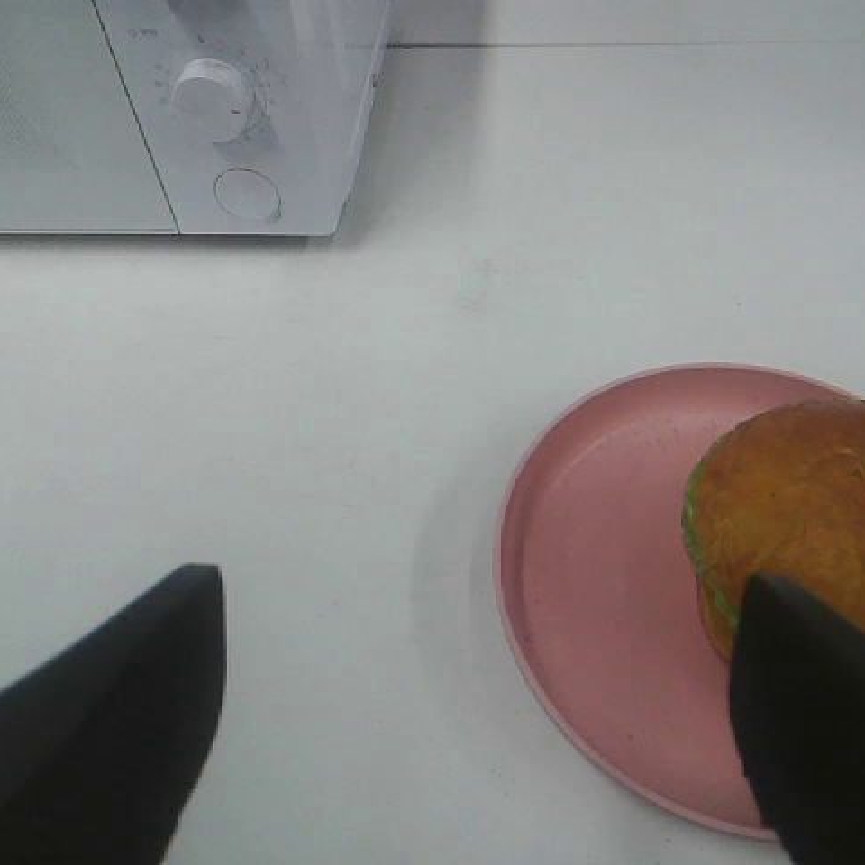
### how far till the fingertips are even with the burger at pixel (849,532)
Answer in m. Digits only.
0.142

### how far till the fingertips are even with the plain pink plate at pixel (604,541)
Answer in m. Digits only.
0.238

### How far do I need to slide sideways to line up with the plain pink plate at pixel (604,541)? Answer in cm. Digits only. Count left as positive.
-5.5

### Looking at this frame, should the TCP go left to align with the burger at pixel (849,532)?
no

